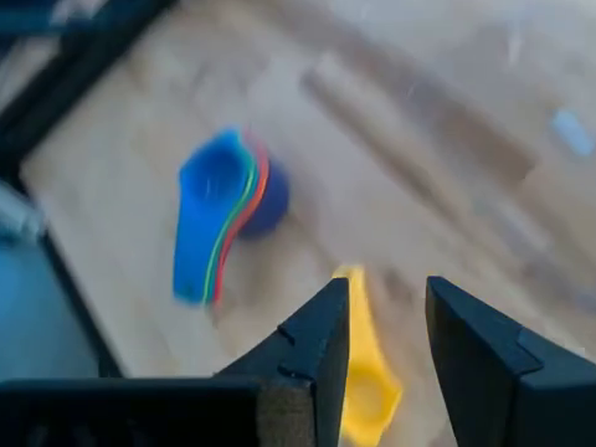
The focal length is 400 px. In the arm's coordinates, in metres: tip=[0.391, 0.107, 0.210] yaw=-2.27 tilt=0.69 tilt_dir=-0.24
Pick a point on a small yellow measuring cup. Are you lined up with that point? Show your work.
Small yellow measuring cup: at (373, 392)
Going straight down, the gripper lands at: (467, 315)
Offset right in the picture ≈ -0.070 m
Offset up in the picture ≈ -0.056 m
Picture right, in the arm's axes = (cos(yaw), sin(yaw)) = (cos(-2.27), sin(-2.27)) = (-0.644, -0.765)
Picture up, in the arm's axes = (-sin(yaw), cos(yaw)) = (0.765, -0.644)
Move = offset right · picture right + offset up · picture up = -0.070 · (-0.644, -0.765) + (-0.056) · (0.765, -0.644) = (0.002, 0.090) m
Target = tip + move = (0.391, 0.107) + (0.002, 0.090) = (0.393, 0.197) m
Distance to move = √(0.002² + 0.090²) = 0.090 m
Lined up (within 0.02 m)? 0.090 ≥ 0.02, so no
